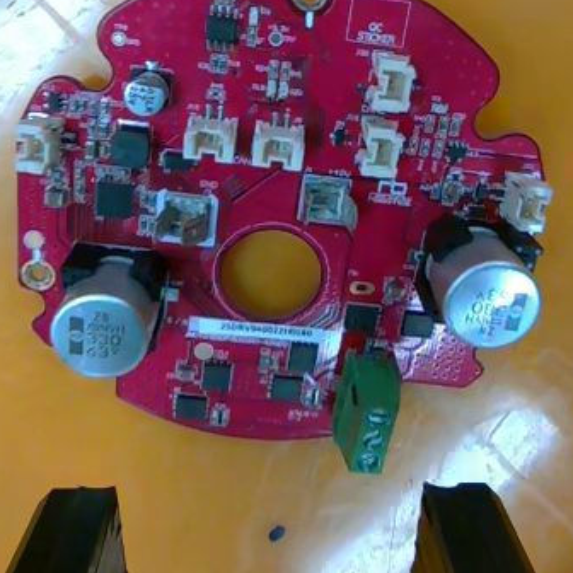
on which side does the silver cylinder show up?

left

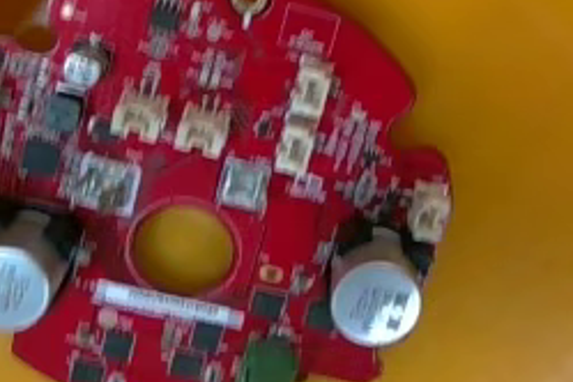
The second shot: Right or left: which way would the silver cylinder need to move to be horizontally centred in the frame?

left

